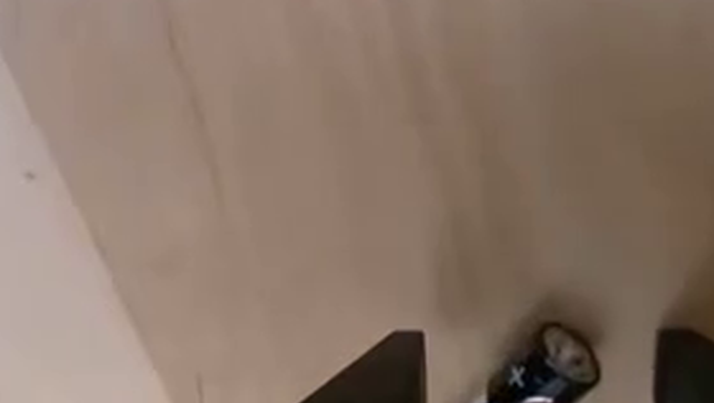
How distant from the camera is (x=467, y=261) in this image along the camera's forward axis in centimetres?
10.4

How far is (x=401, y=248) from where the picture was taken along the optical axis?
0.106 m

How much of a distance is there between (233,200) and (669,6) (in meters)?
0.061

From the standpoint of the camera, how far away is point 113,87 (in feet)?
0.369

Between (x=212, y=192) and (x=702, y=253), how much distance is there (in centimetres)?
6.3

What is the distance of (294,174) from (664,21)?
0.049 meters

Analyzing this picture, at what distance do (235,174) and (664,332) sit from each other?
0.192ft

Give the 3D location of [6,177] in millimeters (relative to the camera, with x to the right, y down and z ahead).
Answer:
(-49, -3, 126)

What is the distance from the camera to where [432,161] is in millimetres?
100

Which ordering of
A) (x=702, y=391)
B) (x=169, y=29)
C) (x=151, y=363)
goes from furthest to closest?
(x=151, y=363)
(x=169, y=29)
(x=702, y=391)

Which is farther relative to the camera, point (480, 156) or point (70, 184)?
point (70, 184)

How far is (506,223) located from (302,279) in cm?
3.0

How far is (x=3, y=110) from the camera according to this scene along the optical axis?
0.121m

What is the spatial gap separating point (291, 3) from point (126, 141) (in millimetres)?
32

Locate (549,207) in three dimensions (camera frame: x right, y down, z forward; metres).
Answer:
(0.023, 0.001, 0.096)

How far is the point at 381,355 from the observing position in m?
0.095

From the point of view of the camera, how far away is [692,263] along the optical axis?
92mm

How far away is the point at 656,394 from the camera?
4.00 inches

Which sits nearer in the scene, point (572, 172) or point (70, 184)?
point (572, 172)

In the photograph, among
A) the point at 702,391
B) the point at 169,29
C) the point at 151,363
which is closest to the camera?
the point at 702,391

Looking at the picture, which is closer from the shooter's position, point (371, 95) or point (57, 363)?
point (371, 95)

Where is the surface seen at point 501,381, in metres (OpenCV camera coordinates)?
(0.019, 0.023, 0.106)

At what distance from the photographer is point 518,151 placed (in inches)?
3.73
